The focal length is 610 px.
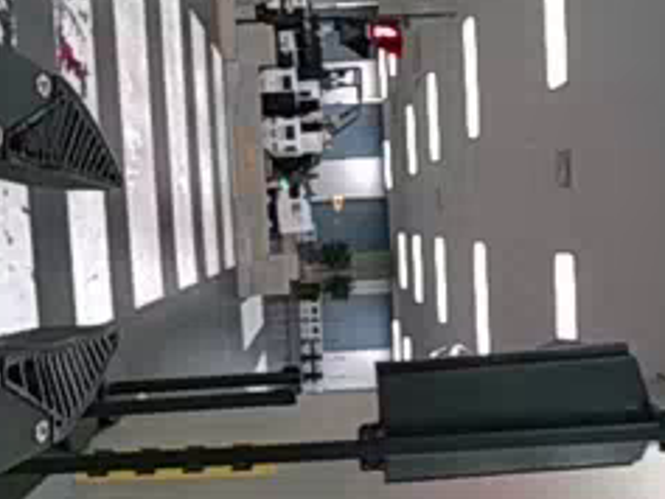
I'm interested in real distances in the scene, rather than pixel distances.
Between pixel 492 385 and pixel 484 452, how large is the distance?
171 millimetres

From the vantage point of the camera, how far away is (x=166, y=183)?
387.7 centimetres

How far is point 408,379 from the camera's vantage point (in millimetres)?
1594

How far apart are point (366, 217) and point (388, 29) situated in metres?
5.180

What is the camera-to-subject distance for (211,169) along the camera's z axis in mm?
5354

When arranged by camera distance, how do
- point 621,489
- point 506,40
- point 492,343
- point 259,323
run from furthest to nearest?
point 259,323 → point 492,343 → point 506,40 → point 621,489

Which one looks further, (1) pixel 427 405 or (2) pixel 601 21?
(2) pixel 601 21

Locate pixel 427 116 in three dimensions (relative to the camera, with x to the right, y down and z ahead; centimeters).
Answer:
(134.2, -188.8, 867.3)

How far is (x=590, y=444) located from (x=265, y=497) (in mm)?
1206

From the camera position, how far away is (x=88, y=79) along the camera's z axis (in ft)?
8.863

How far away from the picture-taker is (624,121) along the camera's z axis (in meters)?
3.215

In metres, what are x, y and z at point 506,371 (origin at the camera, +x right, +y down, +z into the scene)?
(0.453, 0.320, 1.598)

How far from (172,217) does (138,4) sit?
1.310m

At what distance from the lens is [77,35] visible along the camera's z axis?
2.619 meters

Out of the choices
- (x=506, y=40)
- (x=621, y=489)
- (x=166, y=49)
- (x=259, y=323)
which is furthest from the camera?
(x=259, y=323)

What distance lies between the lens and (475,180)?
6.323 meters

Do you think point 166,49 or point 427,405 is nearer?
point 427,405

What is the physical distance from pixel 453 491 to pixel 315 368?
8785 millimetres

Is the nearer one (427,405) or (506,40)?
(427,405)

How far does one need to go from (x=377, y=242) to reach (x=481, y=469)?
1009.8cm

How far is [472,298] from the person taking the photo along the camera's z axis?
6669 millimetres

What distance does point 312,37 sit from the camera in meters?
8.499

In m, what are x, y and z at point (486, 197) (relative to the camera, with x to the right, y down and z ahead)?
(1.472, -0.497, 5.876)
